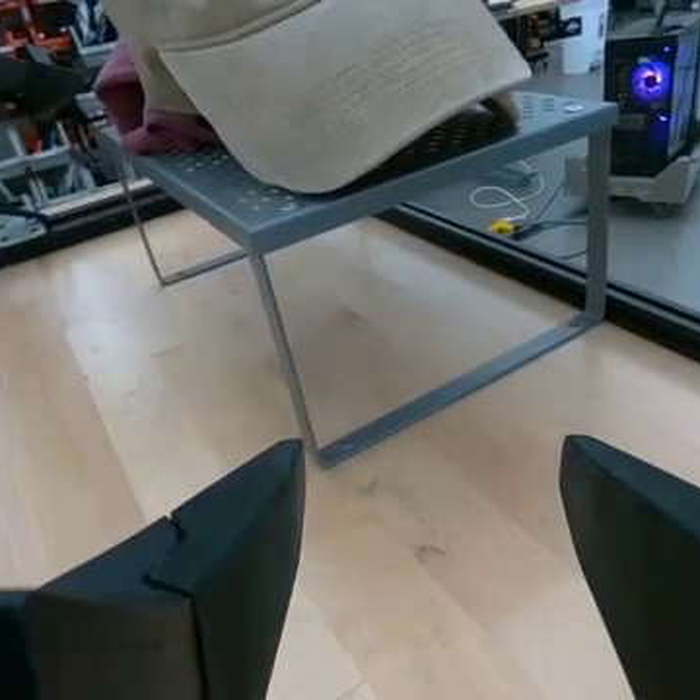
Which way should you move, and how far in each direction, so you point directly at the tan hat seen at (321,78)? 4.4 centimetres left, 8.2 centimetres up
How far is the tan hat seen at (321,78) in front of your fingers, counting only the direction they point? about 36.9 centimetres
